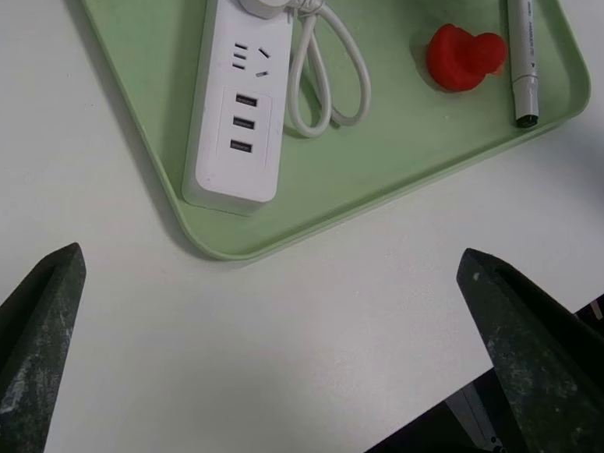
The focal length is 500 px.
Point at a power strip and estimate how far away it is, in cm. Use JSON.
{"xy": [239, 101], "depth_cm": 28.2}
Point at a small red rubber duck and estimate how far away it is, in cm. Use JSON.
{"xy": [468, 57], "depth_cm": 34.8}
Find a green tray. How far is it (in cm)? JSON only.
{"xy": [430, 131], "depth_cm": 36.3}
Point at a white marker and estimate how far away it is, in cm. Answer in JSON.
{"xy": [524, 35], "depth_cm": 39.1}
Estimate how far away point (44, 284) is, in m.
0.10
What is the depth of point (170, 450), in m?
0.28
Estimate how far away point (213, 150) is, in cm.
27.3
